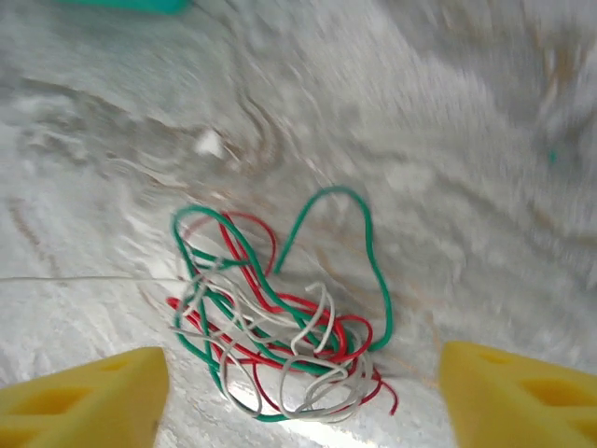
* **pixel (475, 185) vs pixel (179, 59) closest:** pixel (475, 185)
* **pixel (3, 167) distance from lens (inches):** 13.4
* **shallower of pixel (196, 50) and pixel (521, 221):** pixel (521, 221)
* **pixel (183, 137) depth value (inches):** 10.0
* **line length pixel (475, 185) to pixel (521, 221) (inches):** 1.0
